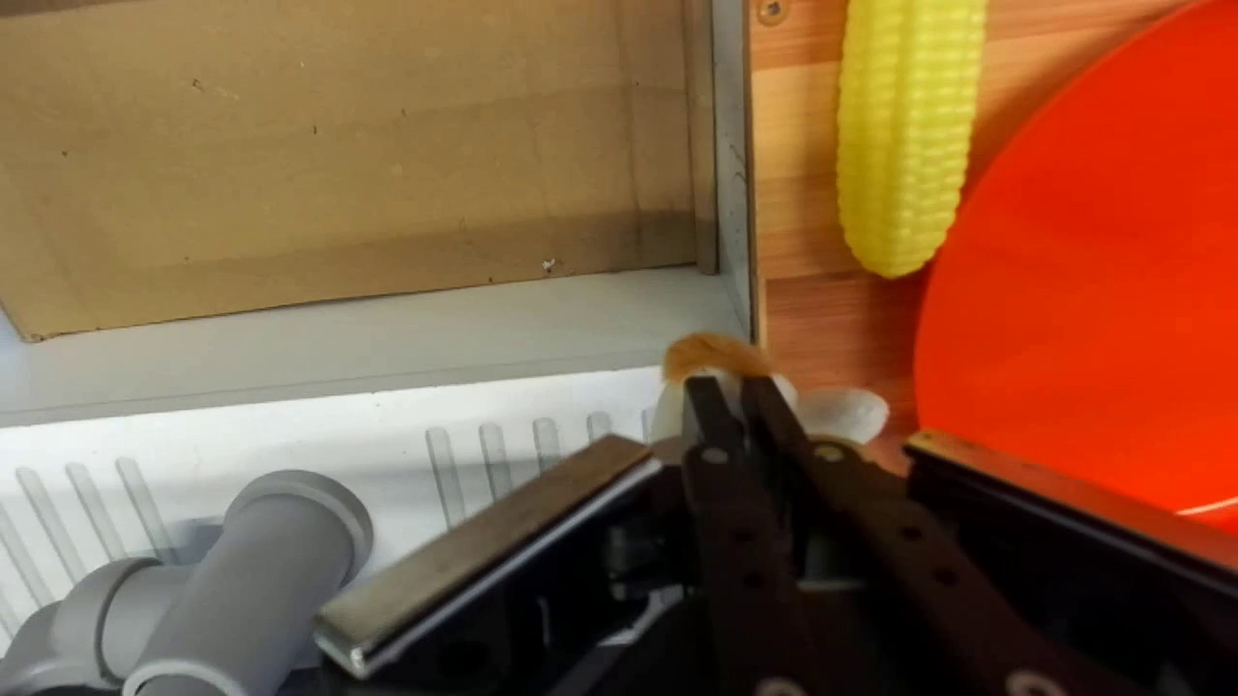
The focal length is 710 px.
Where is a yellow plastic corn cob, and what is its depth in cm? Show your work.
Position in the image: (904, 139)
Endpoints: (837, 130), (970, 142)
Apparent size = sqrt((970 - 837)^2 + (142 - 130)^2) = 134 px
True size: about 3.1 cm
Distance = focal length * true size / apparent size = 710 * 3.1 / 134 = 16.4 cm
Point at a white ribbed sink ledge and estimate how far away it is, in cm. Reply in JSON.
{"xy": [391, 435], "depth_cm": 24.4}
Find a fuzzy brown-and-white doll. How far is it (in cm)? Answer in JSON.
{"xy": [713, 355], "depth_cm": 17.5}
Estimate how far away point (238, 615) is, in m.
0.204
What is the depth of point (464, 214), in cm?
31.0
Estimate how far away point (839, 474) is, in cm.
12.1
